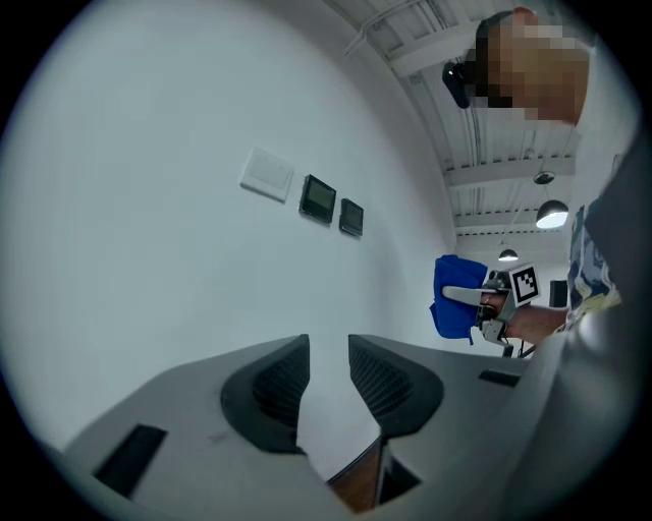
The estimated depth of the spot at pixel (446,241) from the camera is 1.43 m.
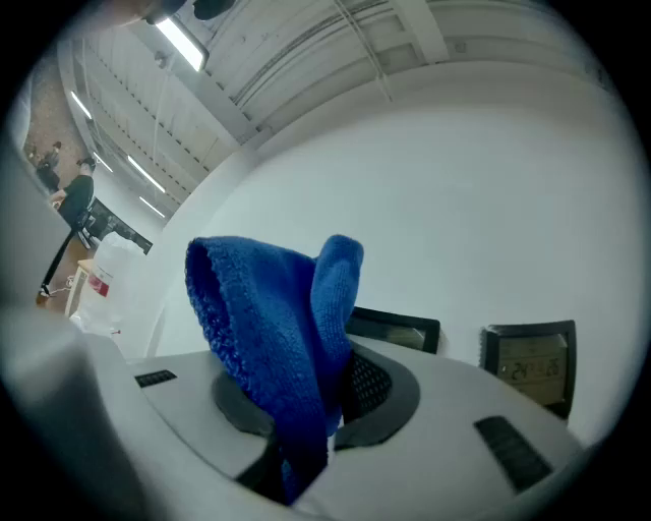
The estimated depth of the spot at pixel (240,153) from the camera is 1.29 m.
